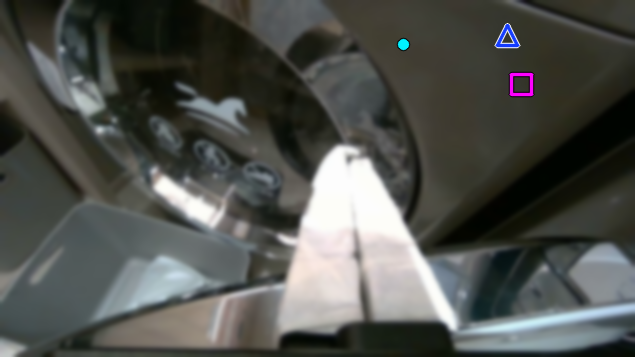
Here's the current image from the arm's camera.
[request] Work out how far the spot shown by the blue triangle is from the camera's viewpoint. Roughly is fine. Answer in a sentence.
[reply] It's roughly 174 millimeters from the lens.
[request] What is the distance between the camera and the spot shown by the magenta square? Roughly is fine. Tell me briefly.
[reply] Around 195 millimeters.
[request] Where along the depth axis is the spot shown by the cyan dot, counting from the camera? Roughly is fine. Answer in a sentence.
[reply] I'd say 197 millimeters.
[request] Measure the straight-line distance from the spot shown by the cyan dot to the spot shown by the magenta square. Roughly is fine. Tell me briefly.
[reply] ~76 millimeters
